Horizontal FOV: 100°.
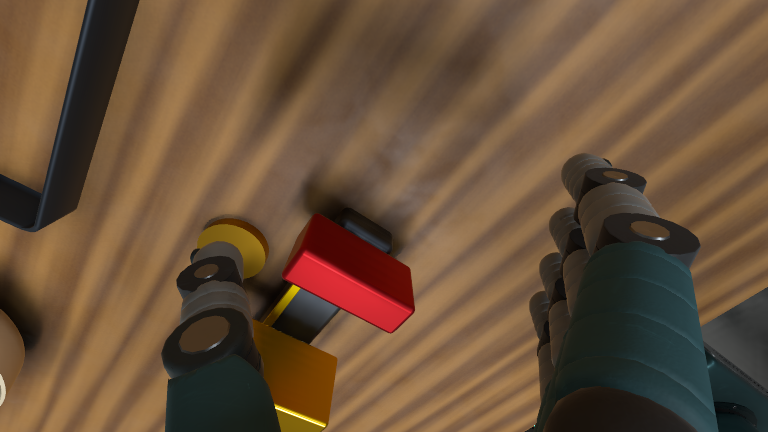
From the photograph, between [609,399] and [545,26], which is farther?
[545,26]

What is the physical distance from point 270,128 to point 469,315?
24.8 cm

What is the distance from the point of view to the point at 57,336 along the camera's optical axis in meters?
0.334

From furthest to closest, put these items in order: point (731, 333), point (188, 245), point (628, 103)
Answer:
point (731, 333) > point (188, 245) > point (628, 103)

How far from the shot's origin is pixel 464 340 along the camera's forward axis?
337mm

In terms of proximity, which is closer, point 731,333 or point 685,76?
point 685,76

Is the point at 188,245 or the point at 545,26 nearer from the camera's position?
the point at 545,26

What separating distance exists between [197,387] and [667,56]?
0.987ft

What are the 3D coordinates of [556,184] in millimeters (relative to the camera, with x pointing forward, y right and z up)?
(252, 135, 25)

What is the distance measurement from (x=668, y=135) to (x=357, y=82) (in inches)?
8.92

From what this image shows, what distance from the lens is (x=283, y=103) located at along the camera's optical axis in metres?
0.223

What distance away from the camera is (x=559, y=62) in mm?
211

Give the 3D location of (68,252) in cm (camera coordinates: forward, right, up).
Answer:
(28.3, -27.7, -3.2)

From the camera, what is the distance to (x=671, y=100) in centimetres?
22.2

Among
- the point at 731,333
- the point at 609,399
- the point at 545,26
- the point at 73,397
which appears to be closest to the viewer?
the point at 609,399

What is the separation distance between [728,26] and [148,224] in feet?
1.427

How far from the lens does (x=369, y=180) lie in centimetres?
25.1

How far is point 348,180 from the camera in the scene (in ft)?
0.822

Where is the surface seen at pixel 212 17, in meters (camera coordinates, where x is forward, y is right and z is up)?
(0.199, -0.106, 0.122)

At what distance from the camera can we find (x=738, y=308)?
100.8 centimetres

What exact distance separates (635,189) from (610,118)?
0.173 meters

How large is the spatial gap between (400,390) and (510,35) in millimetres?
367

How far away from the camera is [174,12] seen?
197 mm
